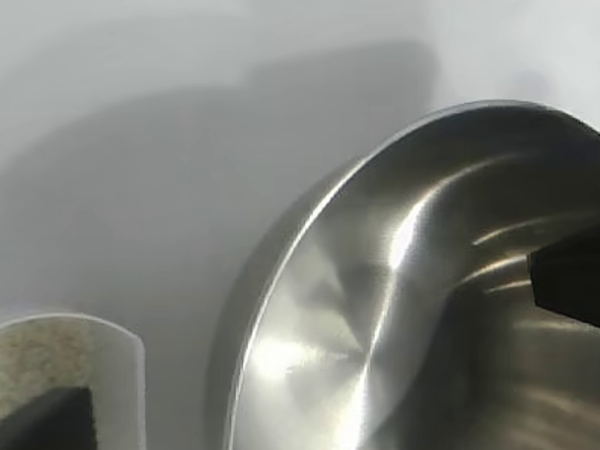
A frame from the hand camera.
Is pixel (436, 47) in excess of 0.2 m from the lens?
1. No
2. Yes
2.
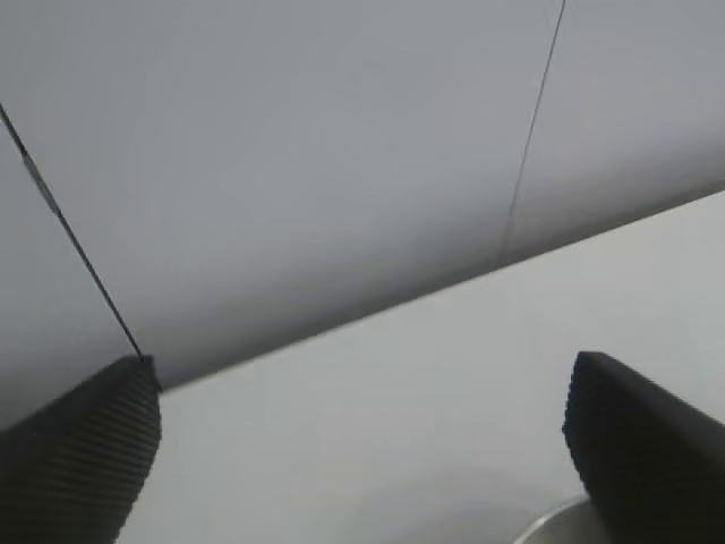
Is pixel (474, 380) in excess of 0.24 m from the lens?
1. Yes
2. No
1.
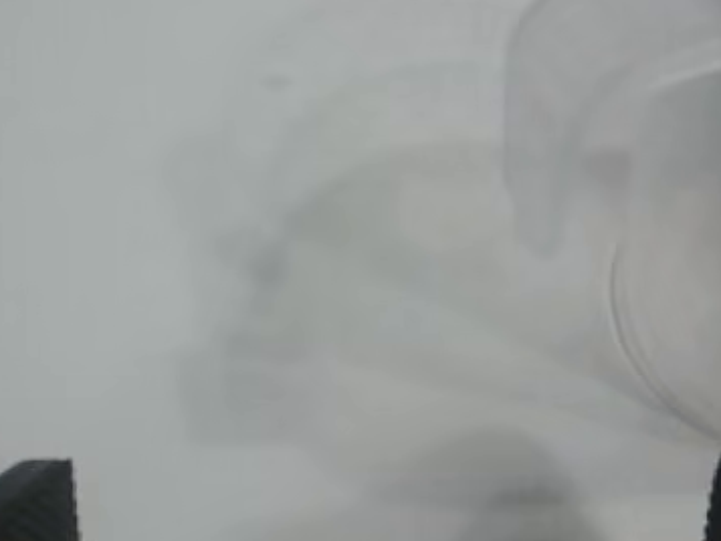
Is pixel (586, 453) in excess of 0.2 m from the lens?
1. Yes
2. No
2.
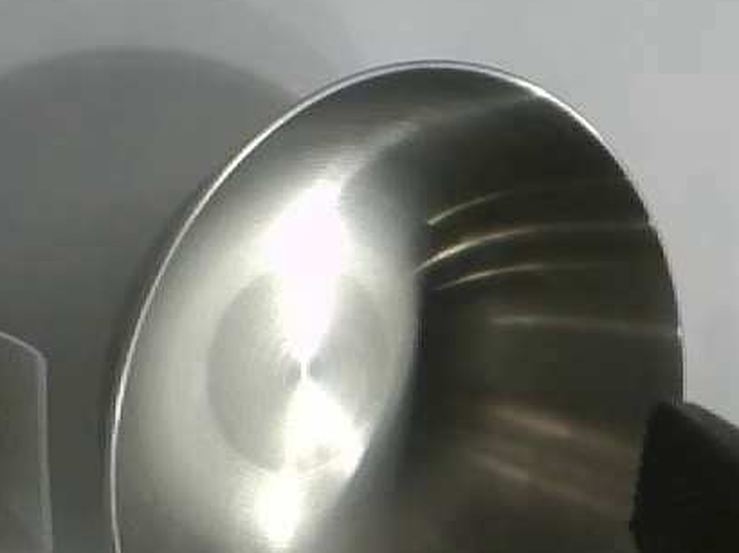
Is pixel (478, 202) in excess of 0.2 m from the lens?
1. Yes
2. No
1.
